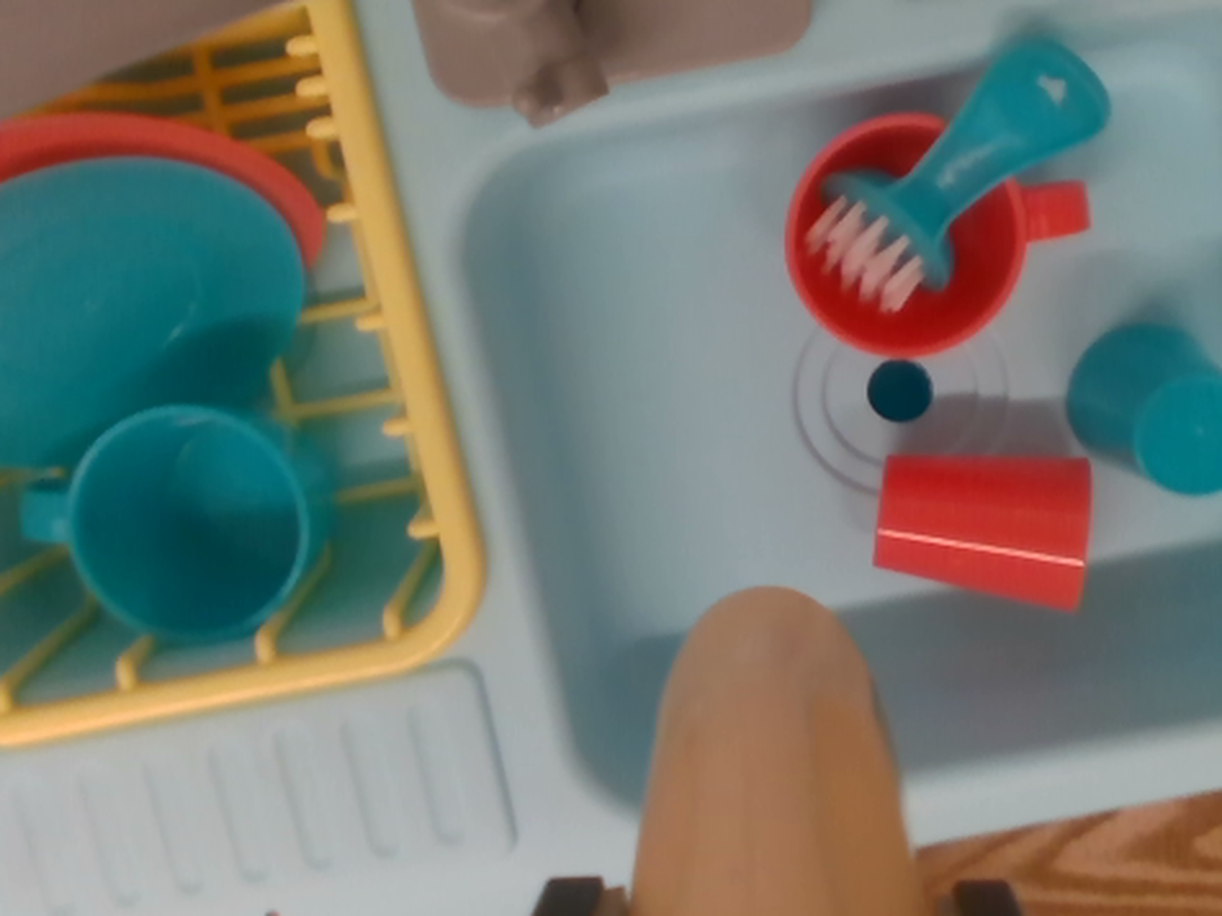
<question>Actual length of the red cup at (971,523), please.
1: 54 mm 2: 102 mm</question>
<answer>1</answer>
<question>Hey, how wide's the red cup at (971,523)?
1: 34 mm 2: 57 mm</question>
<answer>1</answer>
<question>Before I do anything, I need to know how wide the teal mug at (194,513) is.
1: 60 mm 2: 43 mm</question>
<answer>1</answer>
<question>Depth of the red cup at (971,523) from the viewer?
1: 403 mm 2: 223 mm</question>
<answer>1</answer>
